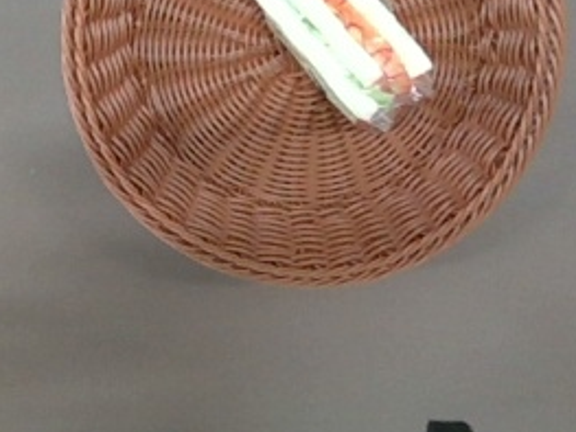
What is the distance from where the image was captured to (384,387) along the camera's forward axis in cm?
62.3

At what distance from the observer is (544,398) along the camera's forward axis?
62.7 cm

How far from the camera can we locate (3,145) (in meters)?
0.562

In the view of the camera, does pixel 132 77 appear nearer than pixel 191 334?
Yes

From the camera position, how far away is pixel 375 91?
1.397ft

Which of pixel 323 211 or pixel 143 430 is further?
pixel 143 430

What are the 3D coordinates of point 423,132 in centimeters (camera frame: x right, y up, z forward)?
(8.7, 5.4, 55.0)

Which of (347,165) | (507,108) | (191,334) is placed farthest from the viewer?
(191,334)

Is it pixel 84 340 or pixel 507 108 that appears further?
pixel 84 340

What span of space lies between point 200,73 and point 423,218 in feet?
0.552

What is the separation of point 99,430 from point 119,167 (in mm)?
225

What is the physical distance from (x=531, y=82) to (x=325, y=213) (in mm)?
155

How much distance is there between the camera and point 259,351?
0.613m

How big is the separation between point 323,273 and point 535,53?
18.3 cm

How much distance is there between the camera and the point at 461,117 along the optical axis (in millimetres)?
544

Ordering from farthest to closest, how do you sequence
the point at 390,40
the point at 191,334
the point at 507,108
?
the point at 191,334 > the point at 507,108 > the point at 390,40

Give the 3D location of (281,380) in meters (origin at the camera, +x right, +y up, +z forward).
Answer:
(-0.005, -0.117, 0.620)

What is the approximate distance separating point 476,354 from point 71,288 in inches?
11.41

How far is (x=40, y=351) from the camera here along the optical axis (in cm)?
61.1

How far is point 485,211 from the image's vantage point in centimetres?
52.3

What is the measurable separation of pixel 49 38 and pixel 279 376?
28.5 centimetres

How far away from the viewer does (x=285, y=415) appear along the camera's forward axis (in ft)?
2.064

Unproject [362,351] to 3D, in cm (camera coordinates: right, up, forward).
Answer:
(5.2, -9.6, 61.4)
